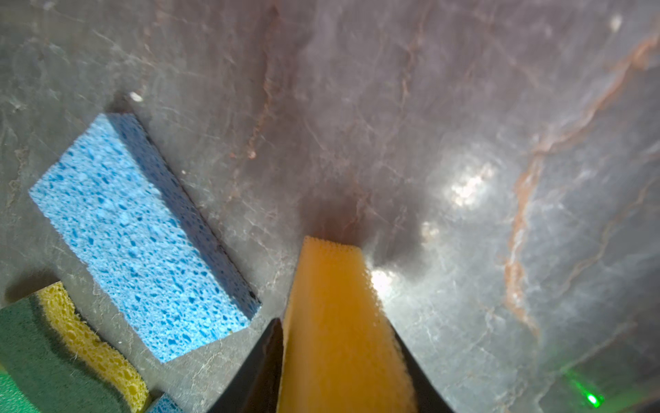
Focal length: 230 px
depth at the point at column 300, row 151 (millimeters): 108
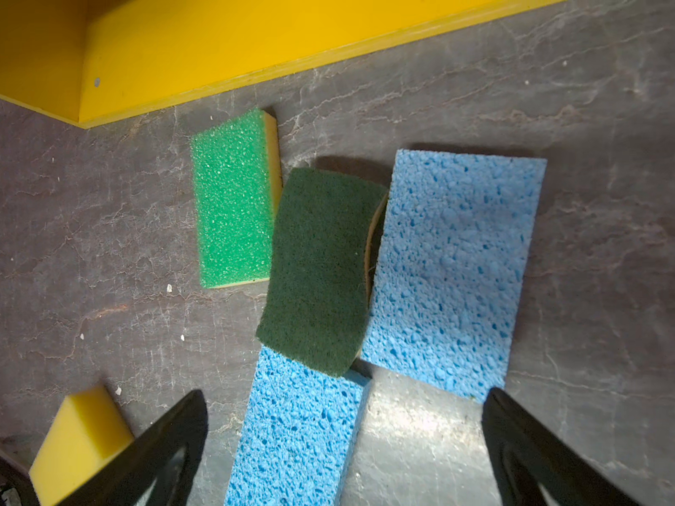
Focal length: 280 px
depth at the floor near column 642, row 219 (millimeters): 133
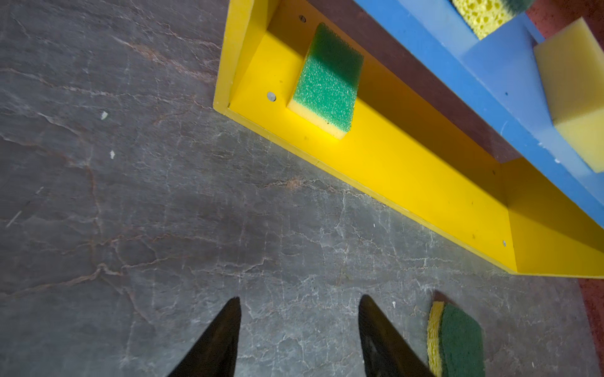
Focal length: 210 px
depth at the floor near column 131, row 195 (millimeters): 151
